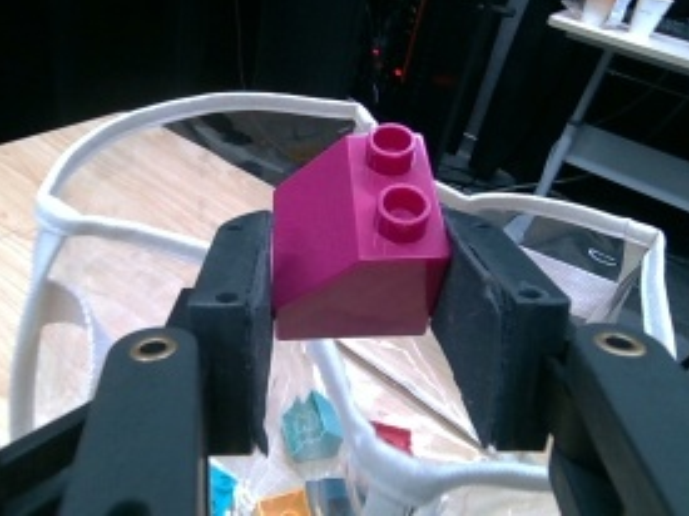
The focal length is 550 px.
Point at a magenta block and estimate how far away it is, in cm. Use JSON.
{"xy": [359, 234], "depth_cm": 8.7}
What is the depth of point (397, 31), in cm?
199.9
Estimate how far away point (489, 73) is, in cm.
191.4
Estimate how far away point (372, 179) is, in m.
0.093
